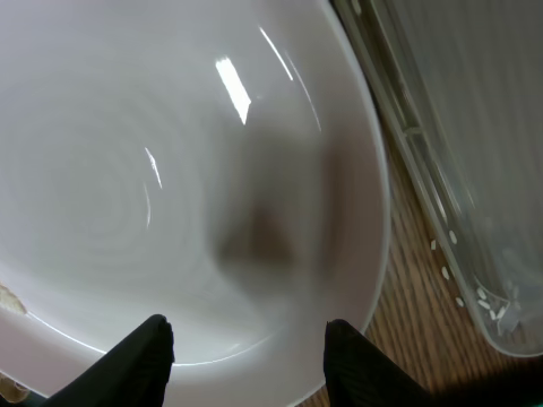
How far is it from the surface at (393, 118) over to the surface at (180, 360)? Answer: About 140mm apart.
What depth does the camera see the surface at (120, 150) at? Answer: About 138mm.
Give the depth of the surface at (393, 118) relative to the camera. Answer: Close to 148mm.
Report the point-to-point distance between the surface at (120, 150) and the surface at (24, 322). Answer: Close to 94mm.
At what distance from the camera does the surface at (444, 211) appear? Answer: 160mm, roughly.
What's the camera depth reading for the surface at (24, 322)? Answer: The depth is 158mm.
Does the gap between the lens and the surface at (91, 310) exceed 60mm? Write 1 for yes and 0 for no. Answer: 1
